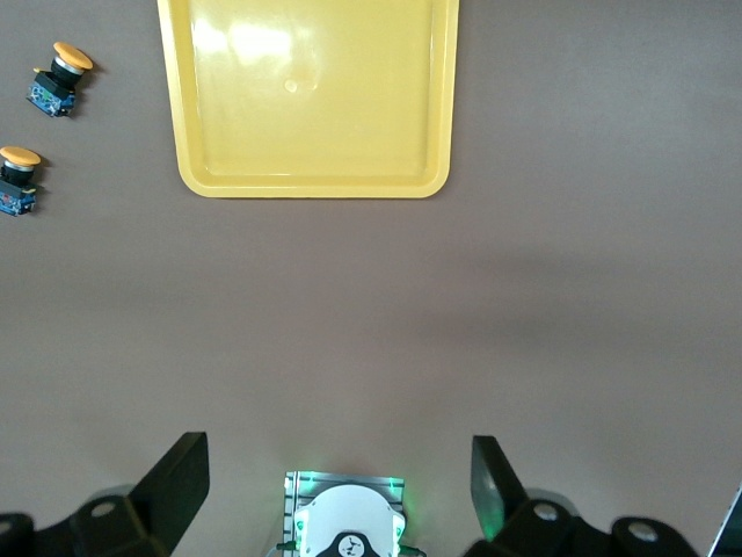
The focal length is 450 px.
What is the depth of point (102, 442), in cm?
70.7
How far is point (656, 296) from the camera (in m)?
0.641
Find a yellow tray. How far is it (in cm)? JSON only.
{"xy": [307, 94], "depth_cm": 54.9}
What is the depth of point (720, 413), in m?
0.706
